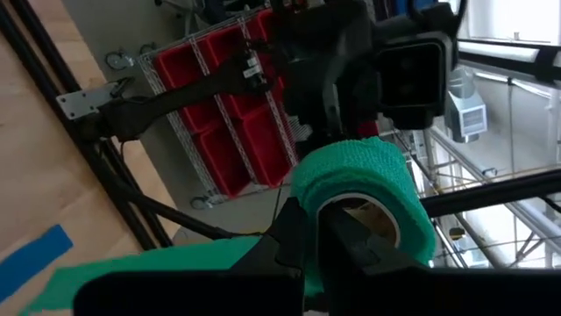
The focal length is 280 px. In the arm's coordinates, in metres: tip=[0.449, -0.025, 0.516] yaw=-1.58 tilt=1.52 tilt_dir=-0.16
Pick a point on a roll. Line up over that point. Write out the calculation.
Roll: pixel (359, 179)
Where the gripper would land: (308, 209)
Gap right in the image ≈ -0.013 m, after correcting for the viewing angle (in raw pixels, the point is right of the landing spot)
Gap up in the image ≈ -0.007 m, after correcting for the viewing angle (in raw pixels, the point is above the landing spot)
Image right, in the arm's axes = (cos(yaw), sin(yaw)) = (cos(-1.58), sin(-1.58)) = (-0.009, -1.000)
Image up, in the arm's axes = (-sin(yaw), cos(yaw)) = (1.000, -0.009)
Move = gap right × image right + gap up × image up = -0.013 × (-0.009, -1.000) + (-0.007) × (1.000, -0.009) = (-0.007, 0.013) m
Goal = tip + move = (0.449, -0.025) + (-0.007, 0.013) = (0.442, -0.012) m
Distance to move = √((-0.007)² + 0.013²) = 0.015 m
Lined up before the move (within 0.02 m)? 0.015 < 0.02, so yes
